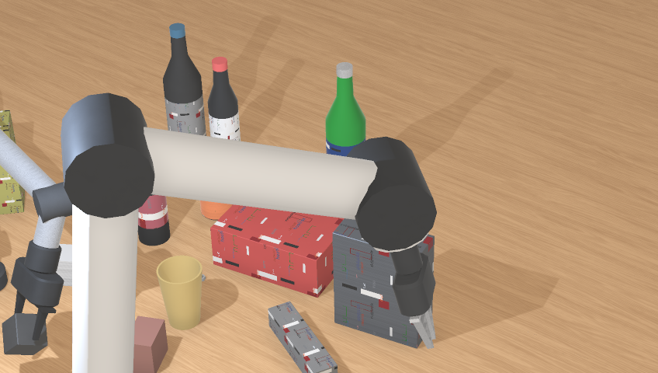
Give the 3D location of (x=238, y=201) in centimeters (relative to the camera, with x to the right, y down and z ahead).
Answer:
(-11.7, 2.0, 178.2)

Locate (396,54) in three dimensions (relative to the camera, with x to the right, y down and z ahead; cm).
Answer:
(15.4, -30.1, 315.3)

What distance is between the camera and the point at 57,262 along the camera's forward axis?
2.167 metres

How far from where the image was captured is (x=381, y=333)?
7.735 feet

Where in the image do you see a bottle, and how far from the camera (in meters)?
(183, 88), 2.694 meters

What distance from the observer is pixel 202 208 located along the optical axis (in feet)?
8.686

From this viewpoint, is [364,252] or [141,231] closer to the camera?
[364,252]

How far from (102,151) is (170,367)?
29.59 inches

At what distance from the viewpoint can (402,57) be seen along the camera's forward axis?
3144mm

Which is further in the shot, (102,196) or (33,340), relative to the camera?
(33,340)

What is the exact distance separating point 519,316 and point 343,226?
36.2 centimetres

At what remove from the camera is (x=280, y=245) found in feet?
8.006

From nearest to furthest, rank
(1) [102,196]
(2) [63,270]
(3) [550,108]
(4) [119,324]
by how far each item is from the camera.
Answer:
(1) [102,196] → (4) [119,324] → (2) [63,270] → (3) [550,108]

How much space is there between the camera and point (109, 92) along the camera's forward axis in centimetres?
304.6

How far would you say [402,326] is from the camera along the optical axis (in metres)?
2.325

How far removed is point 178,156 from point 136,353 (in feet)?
2.135

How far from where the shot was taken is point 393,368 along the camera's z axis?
2.300 metres

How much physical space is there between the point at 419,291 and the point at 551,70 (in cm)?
128.6
